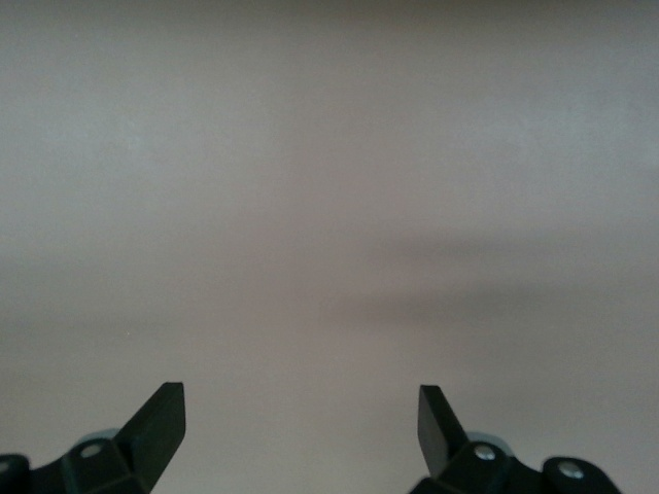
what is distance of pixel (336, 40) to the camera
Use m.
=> 0.471 meters
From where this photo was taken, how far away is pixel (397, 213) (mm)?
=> 511 millimeters
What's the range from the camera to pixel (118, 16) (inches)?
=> 18.0 inches
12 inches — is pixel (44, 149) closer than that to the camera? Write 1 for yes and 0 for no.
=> 0
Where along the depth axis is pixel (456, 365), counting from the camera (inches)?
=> 21.7 inches
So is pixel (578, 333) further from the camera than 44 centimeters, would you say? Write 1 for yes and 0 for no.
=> 1
